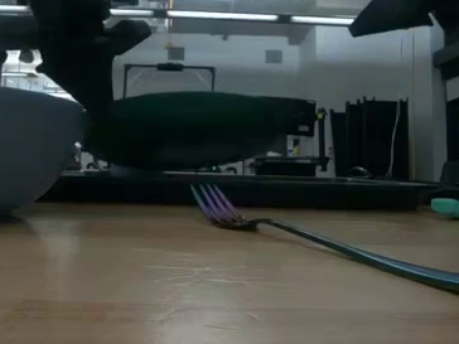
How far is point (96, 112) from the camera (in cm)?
39.7
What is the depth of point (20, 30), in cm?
31.7
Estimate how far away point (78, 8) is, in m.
0.378
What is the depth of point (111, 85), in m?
0.403
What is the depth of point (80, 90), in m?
0.392
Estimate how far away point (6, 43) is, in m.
0.314
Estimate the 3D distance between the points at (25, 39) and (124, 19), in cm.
13.3
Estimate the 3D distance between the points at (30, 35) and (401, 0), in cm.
34.0
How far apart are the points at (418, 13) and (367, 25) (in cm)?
4.7
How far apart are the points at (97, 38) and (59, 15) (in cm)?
5.3
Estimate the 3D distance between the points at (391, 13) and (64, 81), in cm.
32.3
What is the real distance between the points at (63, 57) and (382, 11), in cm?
31.1
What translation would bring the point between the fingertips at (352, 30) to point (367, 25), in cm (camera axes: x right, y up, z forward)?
0.9, 0.1, -1.8
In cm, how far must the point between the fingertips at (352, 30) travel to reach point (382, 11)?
3.8
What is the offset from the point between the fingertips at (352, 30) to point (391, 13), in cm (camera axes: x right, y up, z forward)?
2.4, 0.8, -3.9
